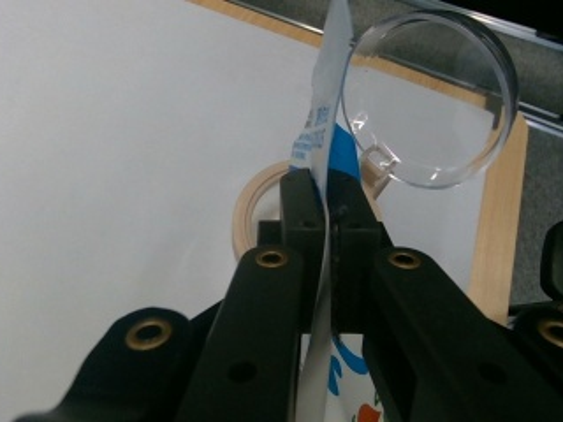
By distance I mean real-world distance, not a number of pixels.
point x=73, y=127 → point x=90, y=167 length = 4 cm
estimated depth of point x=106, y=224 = 28 cm
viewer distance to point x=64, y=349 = 25 cm
